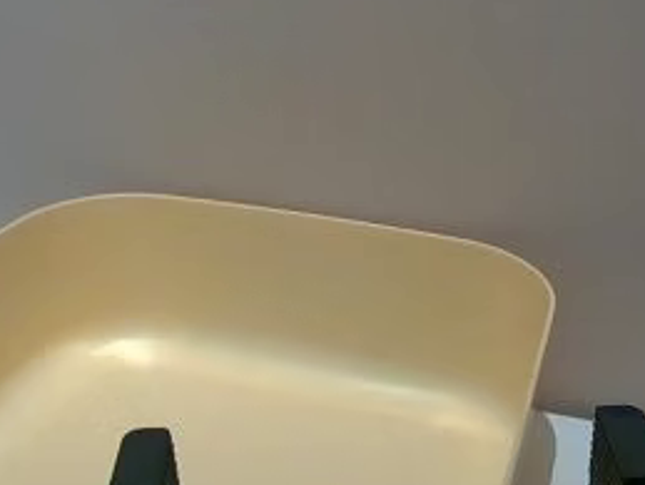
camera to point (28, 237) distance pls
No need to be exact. about 46 cm
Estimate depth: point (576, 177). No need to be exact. about 41 cm
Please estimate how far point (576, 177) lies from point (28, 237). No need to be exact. about 25 cm
